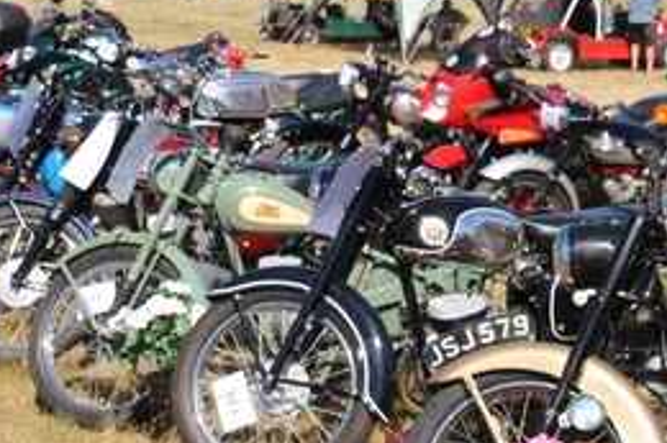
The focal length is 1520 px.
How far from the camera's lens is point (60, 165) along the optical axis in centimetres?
648

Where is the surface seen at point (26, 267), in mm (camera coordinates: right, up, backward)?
(-1161, -175, -5740)

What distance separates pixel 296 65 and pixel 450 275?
15325 millimetres

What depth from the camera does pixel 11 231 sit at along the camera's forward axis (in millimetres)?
6042

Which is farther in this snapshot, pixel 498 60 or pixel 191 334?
pixel 498 60

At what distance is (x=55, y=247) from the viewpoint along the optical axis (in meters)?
5.93

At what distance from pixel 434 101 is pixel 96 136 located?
234 cm

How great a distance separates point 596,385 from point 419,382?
0.93m

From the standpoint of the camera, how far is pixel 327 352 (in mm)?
4651

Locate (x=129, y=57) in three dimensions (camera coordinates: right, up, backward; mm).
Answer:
(-960, 772, -7175)

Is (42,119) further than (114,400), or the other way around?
(42,119)

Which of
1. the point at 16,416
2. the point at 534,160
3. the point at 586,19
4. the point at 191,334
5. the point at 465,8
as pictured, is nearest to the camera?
the point at 191,334

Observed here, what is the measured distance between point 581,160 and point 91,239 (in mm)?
2852

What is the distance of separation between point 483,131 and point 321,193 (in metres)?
2.61

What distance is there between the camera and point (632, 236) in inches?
142

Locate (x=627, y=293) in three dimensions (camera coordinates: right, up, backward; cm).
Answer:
(70, -17, -366)

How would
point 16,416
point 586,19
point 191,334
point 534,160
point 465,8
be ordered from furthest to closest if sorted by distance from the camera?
1. point 465,8
2. point 586,19
3. point 534,160
4. point 16,416
5. point 191,334

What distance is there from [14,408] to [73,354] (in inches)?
15.0

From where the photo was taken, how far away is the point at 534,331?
4139mm

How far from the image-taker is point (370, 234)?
458 centimetres

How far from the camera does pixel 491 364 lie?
151 inches

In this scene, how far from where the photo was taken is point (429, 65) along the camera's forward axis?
67.1 feet
